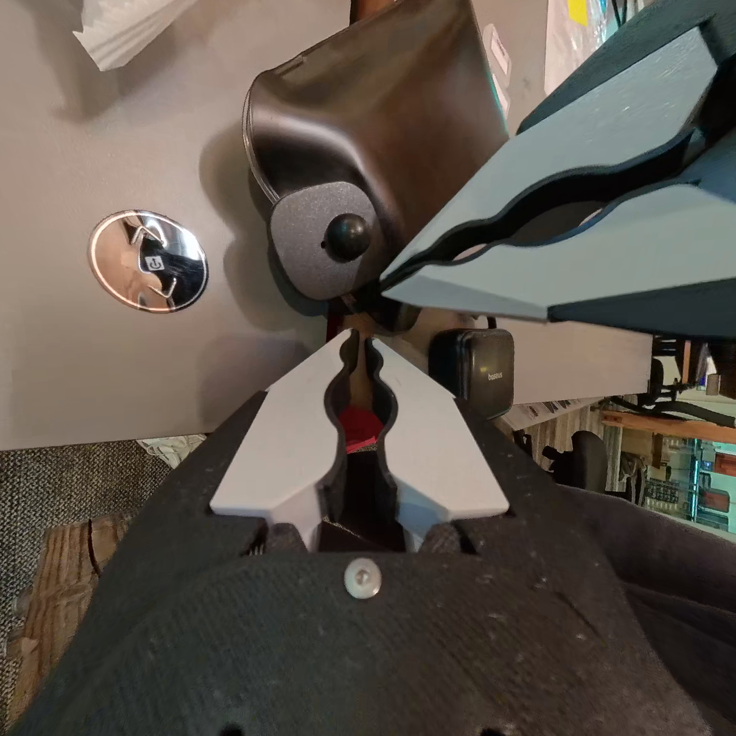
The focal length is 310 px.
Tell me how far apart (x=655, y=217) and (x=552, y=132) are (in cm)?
3.8

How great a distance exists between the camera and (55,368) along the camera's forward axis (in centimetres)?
9.5

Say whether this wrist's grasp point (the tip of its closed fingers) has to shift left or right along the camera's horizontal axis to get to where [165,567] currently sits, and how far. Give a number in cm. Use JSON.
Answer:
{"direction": "left", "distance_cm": 3.6}

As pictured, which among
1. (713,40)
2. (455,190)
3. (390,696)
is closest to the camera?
(390,696)

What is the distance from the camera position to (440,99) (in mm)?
150

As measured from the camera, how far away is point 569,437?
114.60 inches

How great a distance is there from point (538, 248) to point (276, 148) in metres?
0.10

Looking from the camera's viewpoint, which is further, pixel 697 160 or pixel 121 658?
pixel 697 160

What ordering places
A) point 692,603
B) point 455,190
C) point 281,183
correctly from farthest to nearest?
1. point 692,603
2. point 455,190
3. point 281,183

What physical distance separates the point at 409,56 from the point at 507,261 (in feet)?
0.39

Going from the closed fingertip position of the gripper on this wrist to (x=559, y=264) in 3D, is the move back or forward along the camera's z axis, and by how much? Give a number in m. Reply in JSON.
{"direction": "back", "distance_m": 0.065}

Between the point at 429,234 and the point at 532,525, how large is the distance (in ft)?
0.31

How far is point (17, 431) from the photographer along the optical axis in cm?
9.0

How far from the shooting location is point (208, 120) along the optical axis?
119 millimetres

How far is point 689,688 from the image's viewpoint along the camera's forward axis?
0.18m

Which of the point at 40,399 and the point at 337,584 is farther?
the point at 40,399

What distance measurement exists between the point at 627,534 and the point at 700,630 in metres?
0.09

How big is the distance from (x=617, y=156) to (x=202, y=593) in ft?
0.44

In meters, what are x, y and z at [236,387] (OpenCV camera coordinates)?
(-0.056, 0.008, 0.131)

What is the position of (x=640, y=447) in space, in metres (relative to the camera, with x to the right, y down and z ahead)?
(3.700, 1.086, 4.194)

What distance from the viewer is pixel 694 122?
0.242ft

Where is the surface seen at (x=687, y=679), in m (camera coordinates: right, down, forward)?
(0.187, 0.182, 0.181)

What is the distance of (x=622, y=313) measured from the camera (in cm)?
8.0

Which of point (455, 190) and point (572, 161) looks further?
point (455, 190)

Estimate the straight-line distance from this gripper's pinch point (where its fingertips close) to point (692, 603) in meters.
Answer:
0.30

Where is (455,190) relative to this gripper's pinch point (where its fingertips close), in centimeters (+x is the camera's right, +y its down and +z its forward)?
(4.7, -8.0, 1.2)

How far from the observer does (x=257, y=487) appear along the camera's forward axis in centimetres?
6.9
